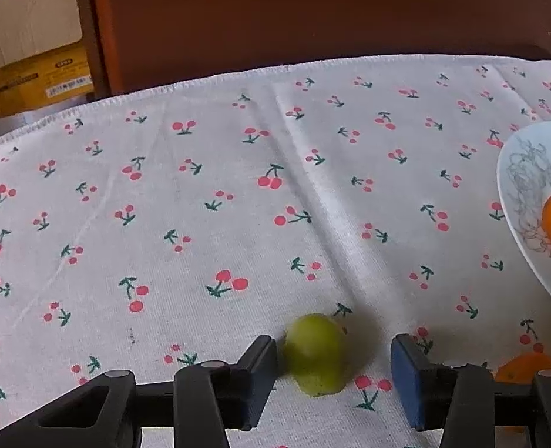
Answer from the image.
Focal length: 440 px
- How distant is the cardboard box seen at <24, 46> from pixel <79, 33>? (in cm) Leave out the unit.
= 5.5
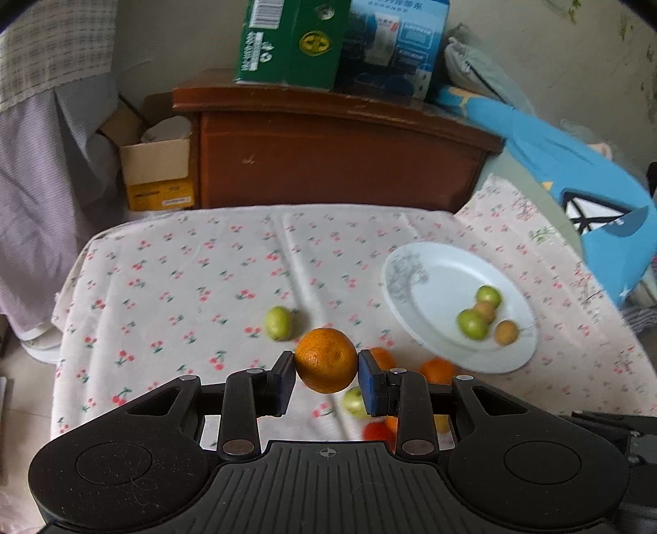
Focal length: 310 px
- How distant is the white plate seen at <431, 263> from pixel <267, 54>? (in cm) Leave out the unit.
= 32.8
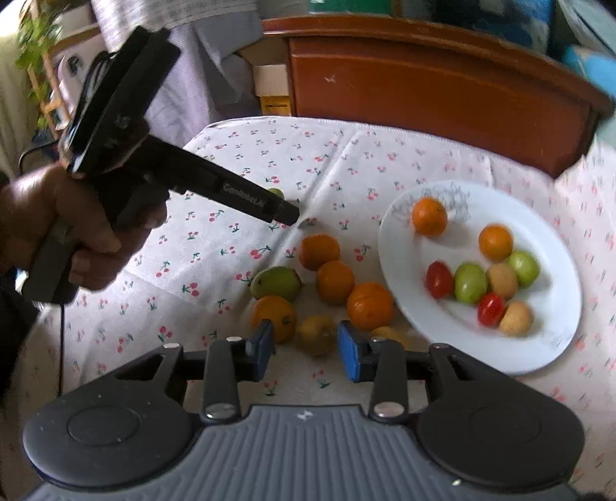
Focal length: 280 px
- How distant is pixel <449, 451> from the brownish fruit seen at <318, 334>? (in cm) Leave out the unit.
= 13.6
